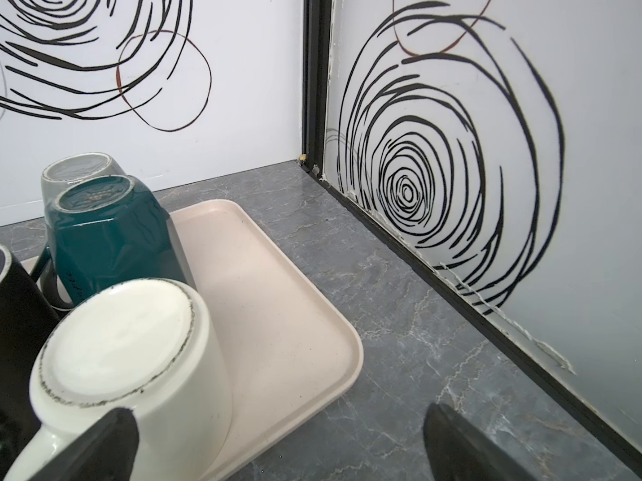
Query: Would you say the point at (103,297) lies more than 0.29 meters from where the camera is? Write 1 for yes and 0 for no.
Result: 0
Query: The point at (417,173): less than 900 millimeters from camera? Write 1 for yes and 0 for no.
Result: 1
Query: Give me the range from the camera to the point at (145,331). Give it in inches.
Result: Depth: 5.3 inches.
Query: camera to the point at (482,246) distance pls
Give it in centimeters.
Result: Roughly 31.4 centimeters from the viewpoint.
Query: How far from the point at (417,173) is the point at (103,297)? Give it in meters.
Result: Best guess: 0.328 meters.
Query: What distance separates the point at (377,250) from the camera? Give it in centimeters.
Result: About 32.4 centimeters from the camera.
